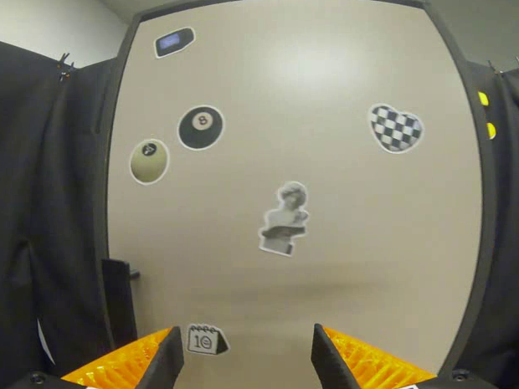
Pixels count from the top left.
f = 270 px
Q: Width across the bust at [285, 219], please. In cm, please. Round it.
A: 3
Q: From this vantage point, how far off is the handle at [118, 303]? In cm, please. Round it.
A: 21
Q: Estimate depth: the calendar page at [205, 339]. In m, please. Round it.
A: 0.24
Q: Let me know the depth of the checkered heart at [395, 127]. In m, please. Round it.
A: 0.19
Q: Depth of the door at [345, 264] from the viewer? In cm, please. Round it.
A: 20
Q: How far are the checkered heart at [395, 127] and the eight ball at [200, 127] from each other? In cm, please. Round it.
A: 17
